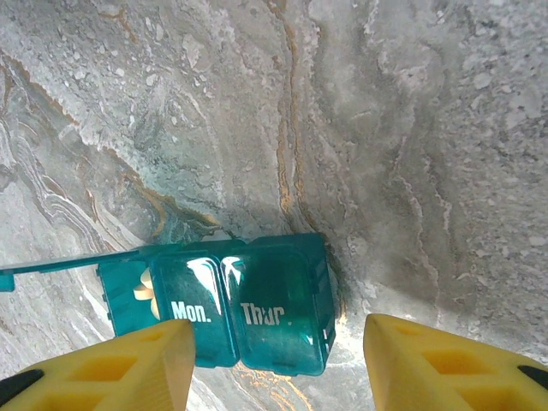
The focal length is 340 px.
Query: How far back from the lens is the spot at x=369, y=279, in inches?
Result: It's roughly 4.3 in from the lens.
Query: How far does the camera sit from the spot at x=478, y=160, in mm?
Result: I'd estimate 92 mm.
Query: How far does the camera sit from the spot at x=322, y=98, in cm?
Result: Depth: 10.5 cm.
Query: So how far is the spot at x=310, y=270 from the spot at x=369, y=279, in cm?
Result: Roughly 2.7 cm.
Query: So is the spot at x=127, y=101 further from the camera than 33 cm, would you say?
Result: No
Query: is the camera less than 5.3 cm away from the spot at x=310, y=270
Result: No
